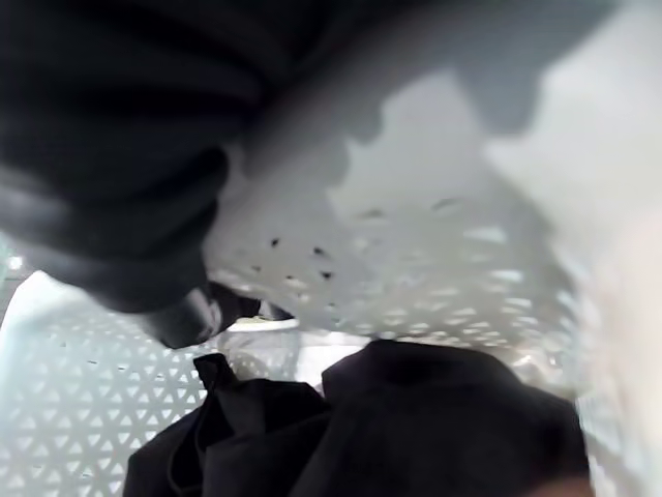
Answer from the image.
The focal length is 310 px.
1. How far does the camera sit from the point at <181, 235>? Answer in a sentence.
I'd say 63 millimeters.
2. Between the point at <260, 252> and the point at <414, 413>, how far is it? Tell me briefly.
Around 103 millimeters, point to point.
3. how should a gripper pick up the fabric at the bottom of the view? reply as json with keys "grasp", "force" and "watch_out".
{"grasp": "pinch a raised fold near the top of the pile", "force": "gentle but firm enough that the fabric doesn't slip", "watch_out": "avoid catching the holes in the basket wall while lifting"}
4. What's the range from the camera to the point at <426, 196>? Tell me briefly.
Estimated at 62 millimeters.
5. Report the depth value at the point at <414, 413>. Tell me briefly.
Somewhere near 136 millimeters.
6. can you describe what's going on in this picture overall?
the camera is looking into a pale plastic basket with lots of triangular holes in its sides. there's dark fabric bunched up at the bottom and another dark, wrinkled shape filling the upper left. the view is a bit blurry, with bright light coming through.
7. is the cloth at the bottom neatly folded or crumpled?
it's crumpled up in a loose heap.
